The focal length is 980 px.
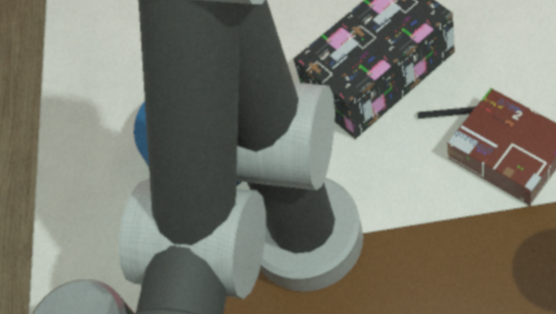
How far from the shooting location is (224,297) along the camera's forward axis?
639 millimetres

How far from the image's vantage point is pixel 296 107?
64.5 centimetres

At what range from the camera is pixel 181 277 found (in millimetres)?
623

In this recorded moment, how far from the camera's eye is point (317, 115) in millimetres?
653

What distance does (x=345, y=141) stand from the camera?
88.0 cm

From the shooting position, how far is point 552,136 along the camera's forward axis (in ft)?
2.661

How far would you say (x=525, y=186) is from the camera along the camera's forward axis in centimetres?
79.3

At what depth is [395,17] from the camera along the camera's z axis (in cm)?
86.1

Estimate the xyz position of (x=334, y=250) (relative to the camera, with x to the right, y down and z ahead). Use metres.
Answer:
(0.045, 0.074, 0.790)

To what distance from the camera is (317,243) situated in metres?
0.787
